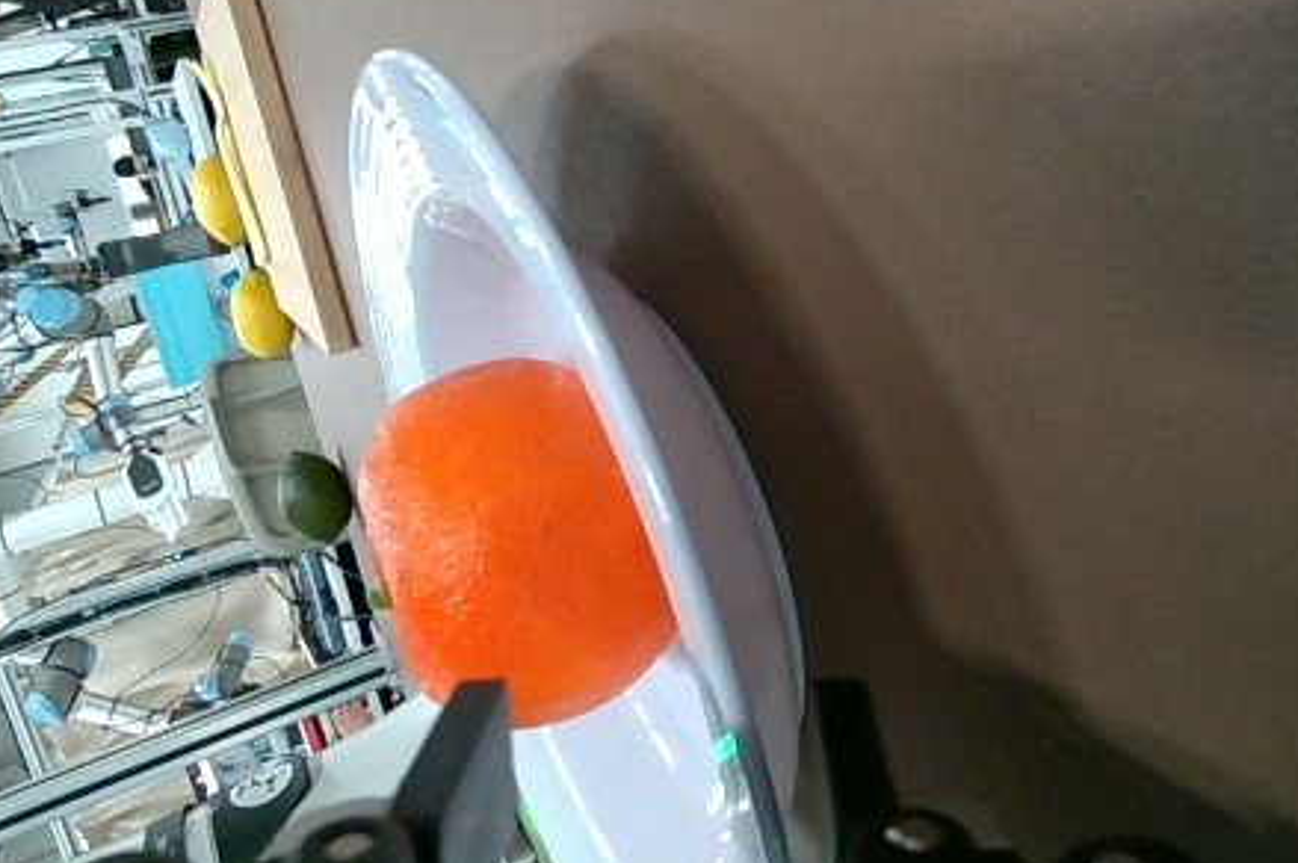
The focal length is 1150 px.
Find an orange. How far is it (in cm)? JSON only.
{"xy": [512, 557], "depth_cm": 20.1}
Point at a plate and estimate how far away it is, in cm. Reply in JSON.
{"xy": [657, 787], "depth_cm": 26.3}
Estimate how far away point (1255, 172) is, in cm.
9.5
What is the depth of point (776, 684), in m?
0.176
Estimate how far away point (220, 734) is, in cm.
126.8
